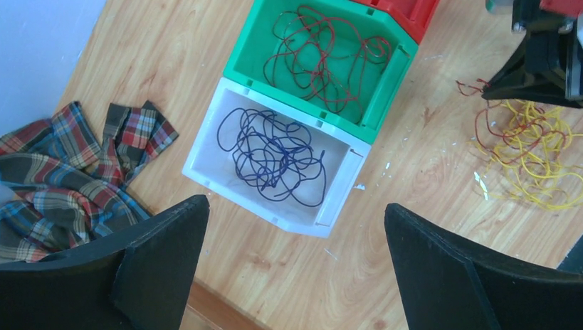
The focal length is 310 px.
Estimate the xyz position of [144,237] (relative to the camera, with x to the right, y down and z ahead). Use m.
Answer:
(-0.044, 0.022, 0.092)

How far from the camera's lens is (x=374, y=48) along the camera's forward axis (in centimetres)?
35.3

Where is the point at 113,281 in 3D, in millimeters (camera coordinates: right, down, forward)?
(-44, 29, 75)

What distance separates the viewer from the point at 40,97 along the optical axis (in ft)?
1.56

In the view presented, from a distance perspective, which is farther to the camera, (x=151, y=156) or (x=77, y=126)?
(x=77, y=126)

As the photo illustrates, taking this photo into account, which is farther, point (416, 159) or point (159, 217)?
point (416, 159)

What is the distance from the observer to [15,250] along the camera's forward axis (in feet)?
1.41

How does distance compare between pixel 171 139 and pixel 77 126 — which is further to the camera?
pixel 77 126

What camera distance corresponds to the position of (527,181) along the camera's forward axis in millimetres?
335

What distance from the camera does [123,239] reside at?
91 millimetres

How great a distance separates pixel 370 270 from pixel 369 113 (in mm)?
193

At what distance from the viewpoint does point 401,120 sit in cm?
37.0

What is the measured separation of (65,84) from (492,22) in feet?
2.02

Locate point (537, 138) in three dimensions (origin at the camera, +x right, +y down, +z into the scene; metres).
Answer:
(0.272, -0.030, 0.333)

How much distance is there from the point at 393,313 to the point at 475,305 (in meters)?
0.34

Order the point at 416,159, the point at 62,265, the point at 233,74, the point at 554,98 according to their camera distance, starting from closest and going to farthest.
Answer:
the point at 62,265
the point at 554,98
the point at 233,74
the point at 416,159

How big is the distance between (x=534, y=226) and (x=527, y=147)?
88 mm

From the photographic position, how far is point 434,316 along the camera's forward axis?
92 millimetres

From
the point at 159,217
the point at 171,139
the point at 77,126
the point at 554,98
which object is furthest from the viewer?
the point at 77,126

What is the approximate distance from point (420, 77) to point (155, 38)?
1.236ft

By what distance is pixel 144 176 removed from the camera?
0.46 metres

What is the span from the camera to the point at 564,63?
0.580ft

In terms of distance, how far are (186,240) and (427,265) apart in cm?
9.0
